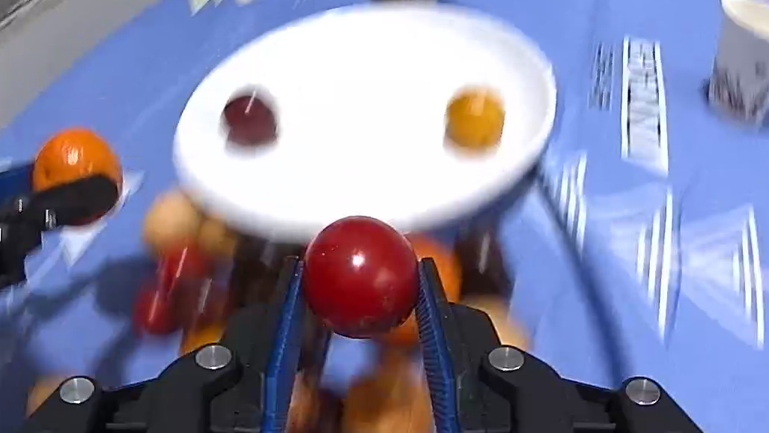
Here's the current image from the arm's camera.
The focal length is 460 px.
Please report the distance between the lens and the small red tomato.
Answer: ~10.9 centimetres.
Please check if the small red tomato's width goes beyond 4 centimetres.
Answer: No.
